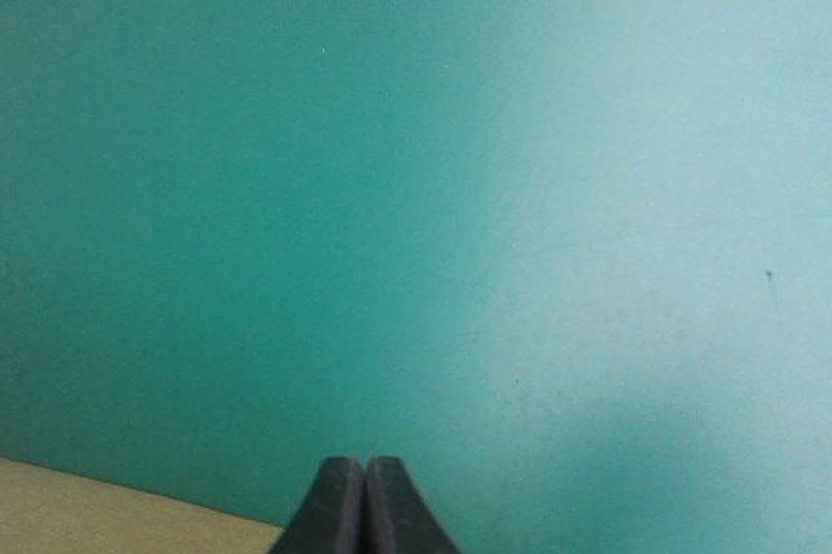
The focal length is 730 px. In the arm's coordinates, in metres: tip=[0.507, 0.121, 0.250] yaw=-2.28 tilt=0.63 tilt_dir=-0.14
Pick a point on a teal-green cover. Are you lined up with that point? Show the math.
Teal-green cover: pixel (212, 243)
Where the gripper would land if it went straight down: (519, 472)
Error right in the image ≈ -0.139 m
Error up in the image ≈ 0.099 m
Image right, in the arm's axes = (cos(yaw), sin(yaw)) = (cos(-2.28), sin(-2.28)) = (-0.651, -0.759)
Image up, in the arm's axes = (-sin(yaw), cos(yaw)) = (0.759, -0.651)
Move = error right × image right + error up × image up = -0.139 × (-0.651, -0.759) + 0.099 × (0.759, -0.651) = (0.166, 0.041) m
Target = tip + move = (0.507, 0.121) + (0.166, 0.041) = (0.673, 0.162) m
Length of the move = √(0.166² + 0.041²) = 0.171 m
Lined up (within 0.02 m)? 0.171 ≥ 0.02, so no
